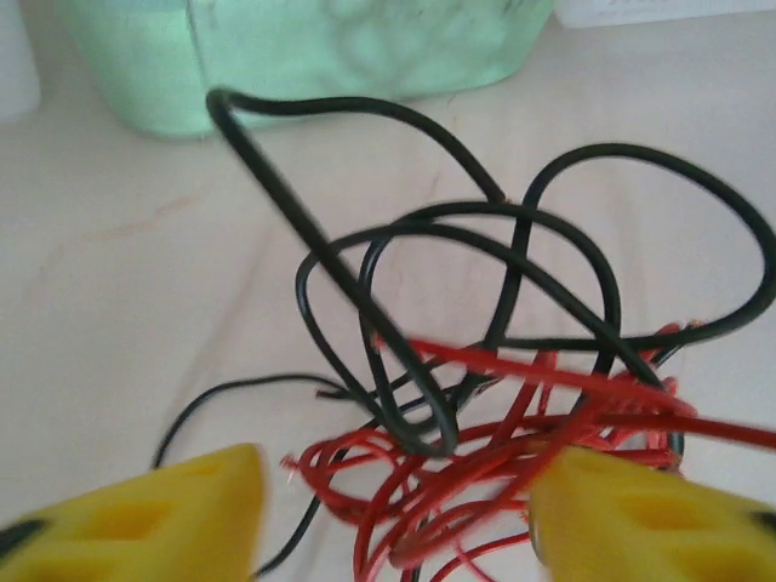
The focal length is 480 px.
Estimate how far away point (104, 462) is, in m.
0.191
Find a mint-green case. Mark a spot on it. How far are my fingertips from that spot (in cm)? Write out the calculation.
Where the fingertips would meet: pixel (396, 467), depth ≈ 9.4 cm
Mint-green case: pixel (154, 53), depth ≈ 18.9 cm
Ahead = object depth − fingertip depth = 18.9 − 9.4 = 9.5 cm
Right of the fingertips ≈ -9.5 cm
Down from the fingertips ≈ -13.0 cm
Straight-line distance = √(ahead² + right² + down²) = √(9.5² + (-9.5)² + (-13.0)²) = 18.7 cm
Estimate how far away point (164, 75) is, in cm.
20.0
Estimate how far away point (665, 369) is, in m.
0.255
